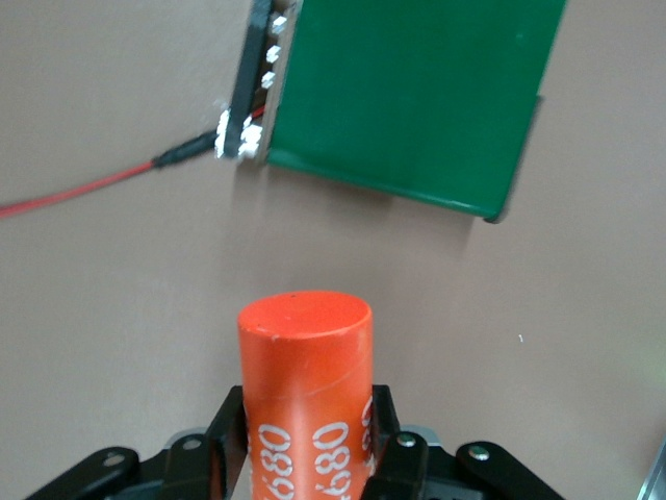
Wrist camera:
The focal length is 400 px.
What's the depth of the point at (486, 216) in this frame? Answer: About 0.259 m
Can you see whether the point at (277, 242) or the point at (228, 440) is farther from the camera? Answer: The point at (277, 242)
How much farther away does the point at (91, 130) sit than the point at (240, 441)? Answer: About 0.122 m
Is the point at (625, 434) less than 0.3 m out from the lens? True or false? Answer: False
Let me check the distance from the point at (277, 242) to the point at (486, 216). Answer: About 0.148 m
What's the distance from my viewpoint to the point at (104, 78)? Answer: About 0.258 m
distance the point at (228, 440) and the point at (104, 78) Answer: About 0.246 m
